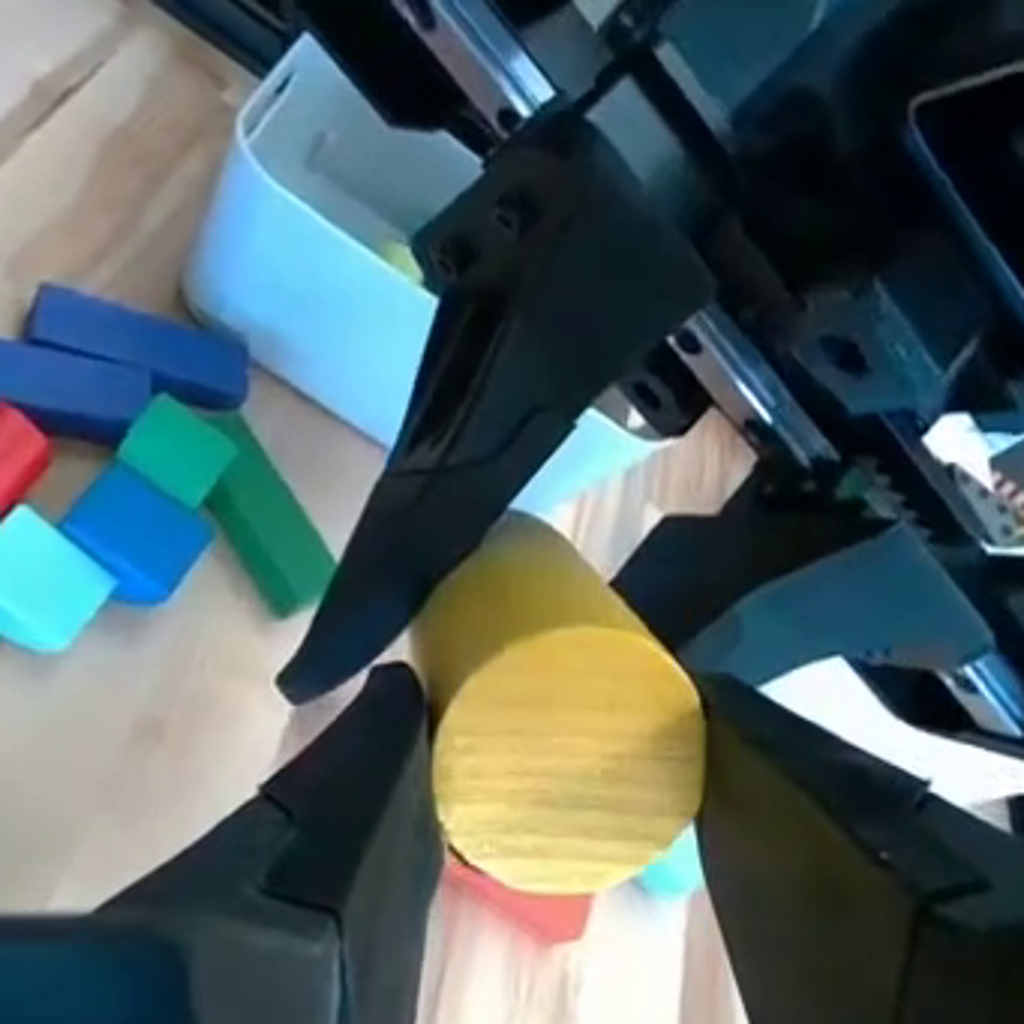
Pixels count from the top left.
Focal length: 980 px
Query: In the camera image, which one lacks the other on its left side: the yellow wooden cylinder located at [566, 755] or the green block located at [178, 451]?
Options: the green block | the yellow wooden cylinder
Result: the green block
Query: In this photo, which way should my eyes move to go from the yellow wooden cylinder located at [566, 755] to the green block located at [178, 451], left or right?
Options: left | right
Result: left
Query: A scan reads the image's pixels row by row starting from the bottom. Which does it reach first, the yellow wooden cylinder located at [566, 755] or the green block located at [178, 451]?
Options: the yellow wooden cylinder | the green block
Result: the yellow wooden cylinder
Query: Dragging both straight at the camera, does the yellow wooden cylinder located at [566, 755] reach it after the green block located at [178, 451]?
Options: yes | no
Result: no
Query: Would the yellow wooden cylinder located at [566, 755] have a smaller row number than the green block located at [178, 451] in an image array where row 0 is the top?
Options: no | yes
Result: no
